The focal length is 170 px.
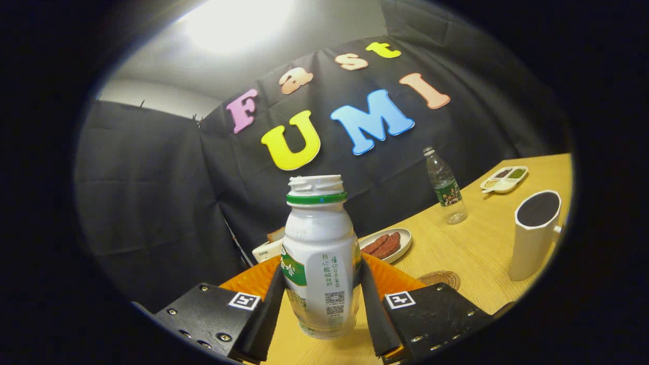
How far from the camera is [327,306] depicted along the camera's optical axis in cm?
8.8

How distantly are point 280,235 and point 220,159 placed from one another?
80.9 cm

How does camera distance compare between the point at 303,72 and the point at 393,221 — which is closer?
the point at 393,221

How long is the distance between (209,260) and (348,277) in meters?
0.98

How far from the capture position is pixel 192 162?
89.4cm

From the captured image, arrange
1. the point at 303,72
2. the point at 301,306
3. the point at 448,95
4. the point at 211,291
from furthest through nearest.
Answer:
the point at 303,72, the point at 448,95, the point at 301,306, the point at 211,291

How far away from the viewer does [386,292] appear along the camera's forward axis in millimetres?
72

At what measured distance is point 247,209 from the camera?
898 millimetres

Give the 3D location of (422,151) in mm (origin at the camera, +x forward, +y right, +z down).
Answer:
(654, 428, -160)

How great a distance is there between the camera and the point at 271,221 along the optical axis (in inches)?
33.41

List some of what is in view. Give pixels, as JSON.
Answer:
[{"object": "pale wooden bench", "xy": [472, 249]}]

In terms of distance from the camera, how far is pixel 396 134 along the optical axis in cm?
69.2

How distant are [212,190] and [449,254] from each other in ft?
3.99

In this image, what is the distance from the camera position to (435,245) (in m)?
0.26

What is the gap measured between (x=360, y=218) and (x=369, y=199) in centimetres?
10.3

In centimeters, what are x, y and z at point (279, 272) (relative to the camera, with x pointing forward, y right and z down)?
(10.2, -3.2, 7.2)

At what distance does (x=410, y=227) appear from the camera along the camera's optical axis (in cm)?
40.9

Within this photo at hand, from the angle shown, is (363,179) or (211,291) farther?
(363,179)
